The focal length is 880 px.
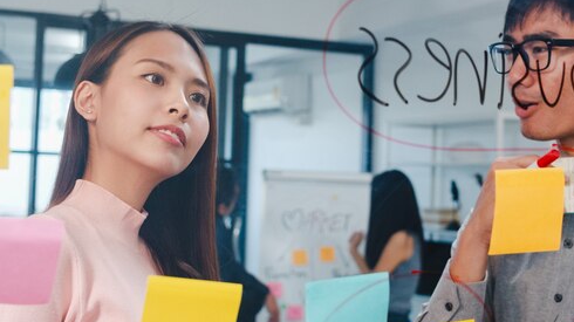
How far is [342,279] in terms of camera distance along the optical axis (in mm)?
1152

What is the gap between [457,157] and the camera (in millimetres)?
1258

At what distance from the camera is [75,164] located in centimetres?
93

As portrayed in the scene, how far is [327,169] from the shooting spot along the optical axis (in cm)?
109

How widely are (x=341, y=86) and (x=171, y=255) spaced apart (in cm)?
33

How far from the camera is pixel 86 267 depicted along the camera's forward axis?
0.90m

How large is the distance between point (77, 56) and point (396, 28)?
472 mm

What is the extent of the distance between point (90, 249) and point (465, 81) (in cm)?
62

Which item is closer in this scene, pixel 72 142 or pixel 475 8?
pixel 72 142

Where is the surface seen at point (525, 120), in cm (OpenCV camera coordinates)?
(35, -6, 128)

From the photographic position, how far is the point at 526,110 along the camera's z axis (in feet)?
4.21

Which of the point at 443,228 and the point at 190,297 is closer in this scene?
the point at 190,297

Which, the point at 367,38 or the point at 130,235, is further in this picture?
the point at 367,38

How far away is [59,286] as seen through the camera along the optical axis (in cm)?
88

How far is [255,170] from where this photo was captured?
1051mm

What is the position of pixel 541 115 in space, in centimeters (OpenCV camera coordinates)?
(37, -7, 128)

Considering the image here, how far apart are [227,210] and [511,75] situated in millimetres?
501

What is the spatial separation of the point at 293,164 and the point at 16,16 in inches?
14.1

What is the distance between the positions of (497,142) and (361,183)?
0.99 feet

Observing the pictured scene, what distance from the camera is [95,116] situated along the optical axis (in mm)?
934

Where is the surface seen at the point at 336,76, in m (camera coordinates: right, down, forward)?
(0.07, -0.11, 1.15)
